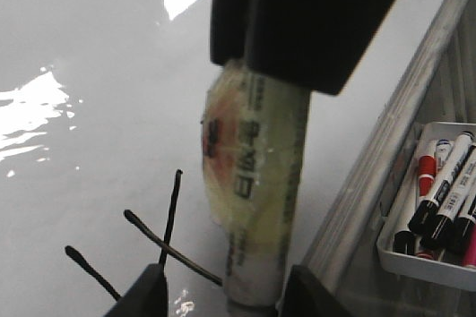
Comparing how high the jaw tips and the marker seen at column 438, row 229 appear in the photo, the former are lower.
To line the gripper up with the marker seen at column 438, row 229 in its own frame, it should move 18 centimeters to the right and 11 centimeters down.
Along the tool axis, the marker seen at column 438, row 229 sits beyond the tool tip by 24 centimeters.
